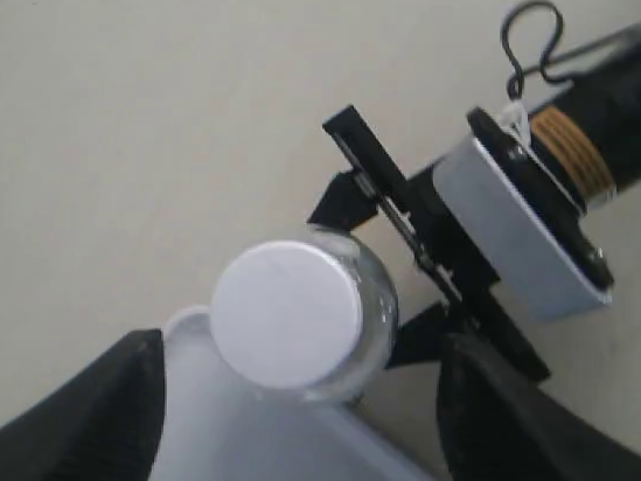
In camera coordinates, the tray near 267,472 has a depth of 14.0in.
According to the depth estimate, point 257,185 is 15.1in from the camera.
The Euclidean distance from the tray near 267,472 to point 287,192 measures 6.9in.
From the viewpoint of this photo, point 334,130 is 10.8in away.
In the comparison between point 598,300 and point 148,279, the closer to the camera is point 598,300.
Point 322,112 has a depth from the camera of 15.3in.
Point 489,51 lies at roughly 15.2in from the camera.
